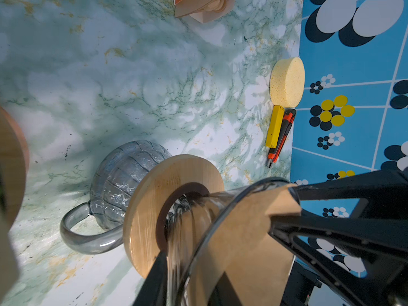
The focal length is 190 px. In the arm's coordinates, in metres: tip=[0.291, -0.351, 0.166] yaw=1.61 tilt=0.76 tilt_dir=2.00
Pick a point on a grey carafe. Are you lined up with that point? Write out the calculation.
Grey carafe: at (121, 177)
Where the gripper would land if lowered vertically: (140, 222)
Offset right in the image ≈ 0.013 m, after correcting for the viewing angle (in raw pixels, the point is left of the landing spot)
Offset up in the image ≈ 0.012 m
Image right, in the arm's axes = (cos(yaw), sin(yaw)) = (cos(1.61), sin(1.61)) = (-0.039, 0.999)
Image up, in the arm's axes = (-sin(yaw), cos(yaw)) = (-0.999, -0.039)
Move = offset right × image right + offset up × image up = 0.013 × (-0.039, 0.999) + 0.012 × (-0.999, -0.039) = (-0.012, 0.013) m
New position = tip + move = (0.291, -0.351) + (-0.012, 0.013) = (0.279, -0.338) m
Distance to move = √((-0.012)² + 0.013²) = 0.018 m
Lined up (within 0.02 m)? 0.018 < 0.02, so yes
